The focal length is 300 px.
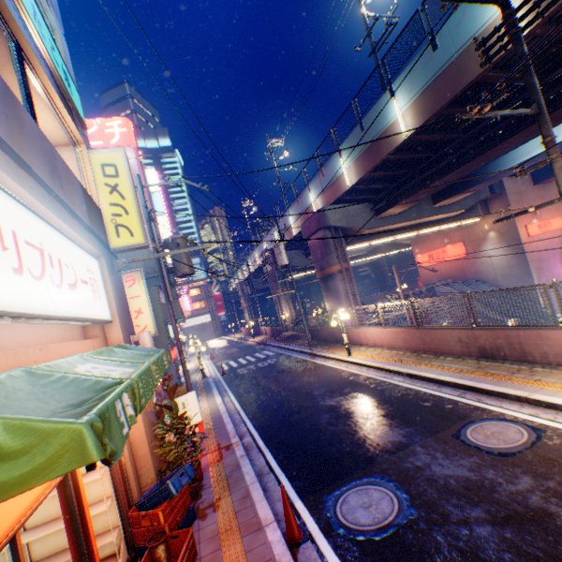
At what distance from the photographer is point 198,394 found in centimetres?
1549

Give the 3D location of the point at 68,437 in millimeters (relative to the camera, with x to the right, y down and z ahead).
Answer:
(-1002, 742, 1385)

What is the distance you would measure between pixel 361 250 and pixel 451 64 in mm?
27198

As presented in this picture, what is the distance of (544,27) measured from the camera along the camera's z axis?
29.6 feet

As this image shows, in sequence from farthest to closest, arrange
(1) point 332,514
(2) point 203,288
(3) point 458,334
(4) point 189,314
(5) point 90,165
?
1. (2) point 203,288
2. (4) point 189,314
3. (3) point 458,334
4. (5) point 90,165
5. (1) point 332,514

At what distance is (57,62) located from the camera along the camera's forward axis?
19.6ft

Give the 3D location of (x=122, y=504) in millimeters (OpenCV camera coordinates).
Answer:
(-2765, 3895, 5095)

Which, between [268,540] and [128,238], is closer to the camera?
[268,540]

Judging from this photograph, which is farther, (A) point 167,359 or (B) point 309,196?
(B) point 309,196

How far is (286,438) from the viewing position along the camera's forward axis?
27.4 ft

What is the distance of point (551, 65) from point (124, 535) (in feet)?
61.7

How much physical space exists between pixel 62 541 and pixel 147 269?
50.0 ft

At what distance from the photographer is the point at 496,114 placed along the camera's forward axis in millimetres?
6274

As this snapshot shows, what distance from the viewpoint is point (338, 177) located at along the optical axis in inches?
770

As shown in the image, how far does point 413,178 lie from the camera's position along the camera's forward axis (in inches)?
722

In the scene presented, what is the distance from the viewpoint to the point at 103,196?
284 inches

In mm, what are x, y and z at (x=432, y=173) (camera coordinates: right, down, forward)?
(8478, -5991, 17066)

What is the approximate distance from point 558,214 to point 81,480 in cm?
3769

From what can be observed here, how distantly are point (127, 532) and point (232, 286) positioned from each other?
2475 inches

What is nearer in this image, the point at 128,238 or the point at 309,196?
the point at 128,238

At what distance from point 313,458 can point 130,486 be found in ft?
12.8

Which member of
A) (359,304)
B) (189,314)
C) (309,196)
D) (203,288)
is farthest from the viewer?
(203,288)

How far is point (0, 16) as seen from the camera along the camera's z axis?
415 cm
